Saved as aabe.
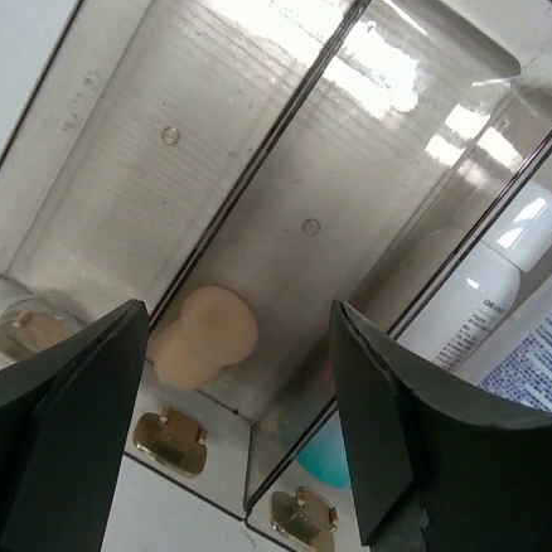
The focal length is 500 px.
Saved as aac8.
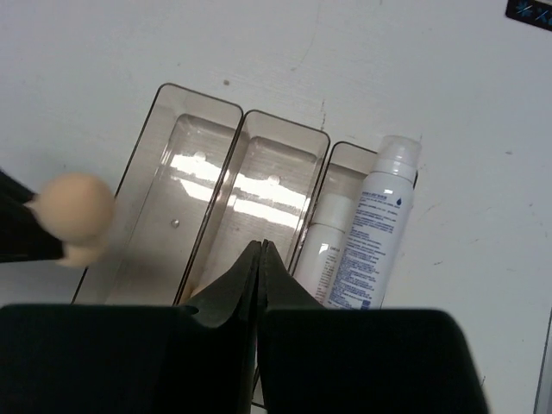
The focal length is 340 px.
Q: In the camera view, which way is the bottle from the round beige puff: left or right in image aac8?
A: right
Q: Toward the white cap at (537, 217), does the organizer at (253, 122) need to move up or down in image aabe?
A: down
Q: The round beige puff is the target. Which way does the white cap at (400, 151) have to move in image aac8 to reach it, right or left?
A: left
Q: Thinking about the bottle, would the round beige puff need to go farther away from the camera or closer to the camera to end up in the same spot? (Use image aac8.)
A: farther
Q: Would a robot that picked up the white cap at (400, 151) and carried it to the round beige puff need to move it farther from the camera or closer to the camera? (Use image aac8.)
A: closer
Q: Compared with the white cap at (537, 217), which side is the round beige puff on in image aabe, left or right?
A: left
